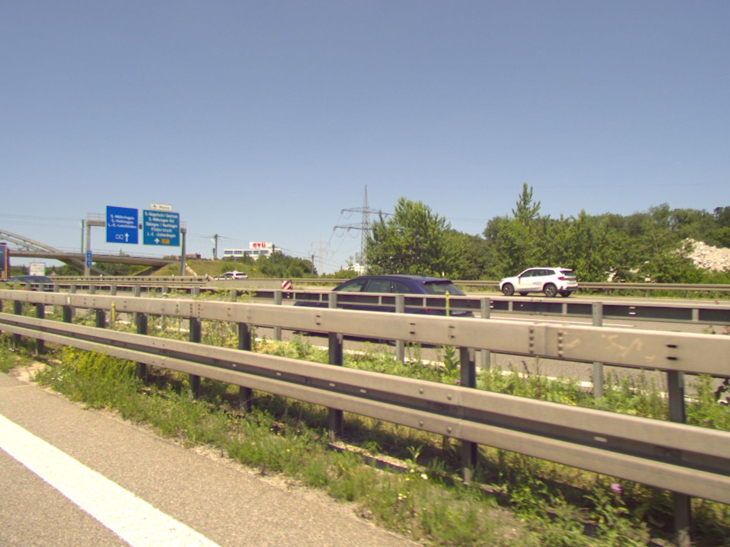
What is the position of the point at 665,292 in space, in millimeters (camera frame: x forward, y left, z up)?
(30656, -17526, -1082)

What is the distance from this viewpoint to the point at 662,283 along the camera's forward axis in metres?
31.6

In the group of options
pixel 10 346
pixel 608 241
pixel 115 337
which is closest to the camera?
pixel 10 346

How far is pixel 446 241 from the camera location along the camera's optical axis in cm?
4684

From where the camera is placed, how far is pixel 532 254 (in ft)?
123

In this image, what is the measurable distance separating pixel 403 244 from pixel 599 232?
17.2 metres

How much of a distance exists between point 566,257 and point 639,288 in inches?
260

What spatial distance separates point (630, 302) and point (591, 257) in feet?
101

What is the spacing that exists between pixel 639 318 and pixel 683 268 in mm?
30039

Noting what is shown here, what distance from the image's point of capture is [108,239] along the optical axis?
6868cm

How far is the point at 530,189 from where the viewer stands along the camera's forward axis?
77.1m

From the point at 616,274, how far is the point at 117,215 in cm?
6040

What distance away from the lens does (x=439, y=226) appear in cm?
4636

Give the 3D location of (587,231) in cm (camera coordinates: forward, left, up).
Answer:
(3356, -1420, 262)

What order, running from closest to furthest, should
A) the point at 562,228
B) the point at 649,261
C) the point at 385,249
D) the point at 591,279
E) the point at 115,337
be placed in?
the point at 115,337, the point at 591,279, the point at 649,261, the point at 562,228, the point at 385,249

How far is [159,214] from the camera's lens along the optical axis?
242 ft

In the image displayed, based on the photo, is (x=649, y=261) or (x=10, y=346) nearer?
(x=10, y=346)

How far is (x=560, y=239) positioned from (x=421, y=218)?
514 inches

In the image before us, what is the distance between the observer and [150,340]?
10.6m

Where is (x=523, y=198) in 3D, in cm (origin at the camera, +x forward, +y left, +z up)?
(7726, -2321, 1070)

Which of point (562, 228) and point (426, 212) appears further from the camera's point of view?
point (426, 212)

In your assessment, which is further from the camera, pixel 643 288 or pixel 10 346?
pixel 643 288

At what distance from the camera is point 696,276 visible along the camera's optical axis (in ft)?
98.2
